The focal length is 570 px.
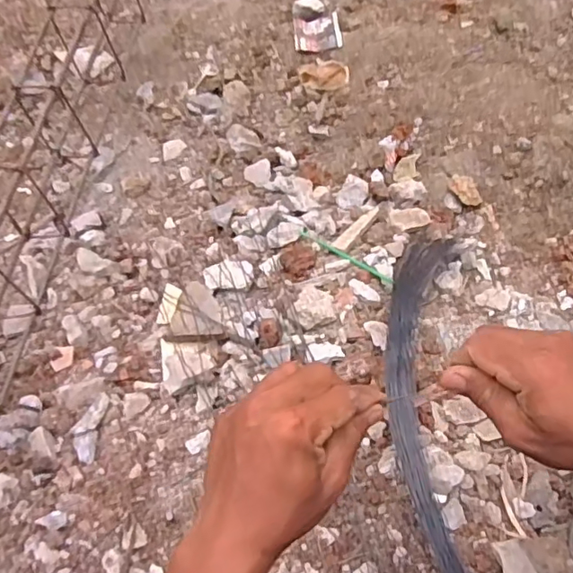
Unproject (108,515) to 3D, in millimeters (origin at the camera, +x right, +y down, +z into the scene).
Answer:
(-264, 349, 866)

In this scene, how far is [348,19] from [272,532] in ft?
4.32

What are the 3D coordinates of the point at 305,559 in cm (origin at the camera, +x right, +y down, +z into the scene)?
(2.8, 40.1, 78.7)

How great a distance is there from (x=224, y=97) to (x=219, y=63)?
95 mm

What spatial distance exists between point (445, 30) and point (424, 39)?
0.158ft

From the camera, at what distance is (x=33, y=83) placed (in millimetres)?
1407

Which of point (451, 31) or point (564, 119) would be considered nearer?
point (564, 119)

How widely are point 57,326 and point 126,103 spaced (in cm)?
52.0

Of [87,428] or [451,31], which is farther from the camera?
[451,31]

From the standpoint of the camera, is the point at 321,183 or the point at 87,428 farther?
the point at 321,183

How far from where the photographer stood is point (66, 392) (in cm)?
101.2

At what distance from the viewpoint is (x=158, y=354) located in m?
1.04

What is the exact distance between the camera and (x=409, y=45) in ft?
4.29

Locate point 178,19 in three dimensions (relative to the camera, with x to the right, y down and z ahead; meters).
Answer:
(-0.228, -0.589, 1.438)

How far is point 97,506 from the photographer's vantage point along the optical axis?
2.876ft

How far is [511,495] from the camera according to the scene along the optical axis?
0.77m

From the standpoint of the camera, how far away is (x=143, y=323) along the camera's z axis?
3.556 ft

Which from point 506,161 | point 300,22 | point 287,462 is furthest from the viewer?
point 300,22

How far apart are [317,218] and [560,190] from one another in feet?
1.58

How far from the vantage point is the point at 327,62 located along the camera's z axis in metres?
1.33

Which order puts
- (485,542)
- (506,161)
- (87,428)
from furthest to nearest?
(506,161) > (87,428) > (485,542)

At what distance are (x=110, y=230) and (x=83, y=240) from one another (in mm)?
54

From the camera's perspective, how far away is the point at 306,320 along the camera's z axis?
0.99 meters
